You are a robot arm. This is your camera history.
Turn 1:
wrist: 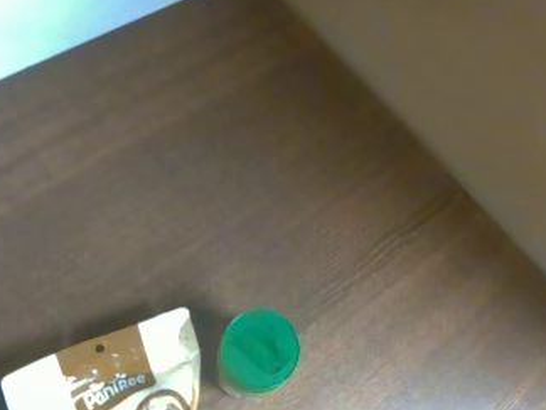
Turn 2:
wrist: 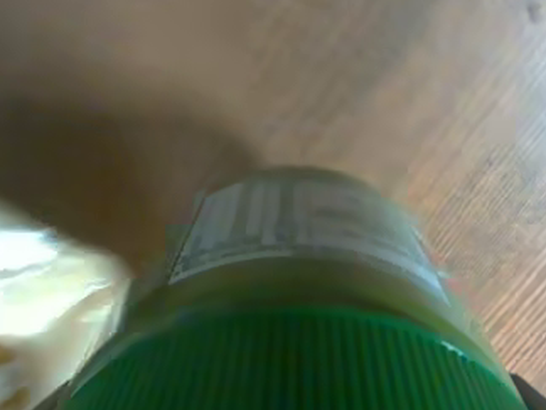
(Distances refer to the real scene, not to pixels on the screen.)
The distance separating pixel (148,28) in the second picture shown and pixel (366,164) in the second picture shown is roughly 7.4 centimeters.
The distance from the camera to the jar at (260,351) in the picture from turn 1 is 45.0 centimeters.
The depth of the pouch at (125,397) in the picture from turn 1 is 46.9 centimeters.
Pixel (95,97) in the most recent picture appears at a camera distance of 16.4 centimeters.
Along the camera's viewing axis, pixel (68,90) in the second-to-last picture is 62.8 centimeters out.
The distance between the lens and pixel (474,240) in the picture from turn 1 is 62.5 centimeters.
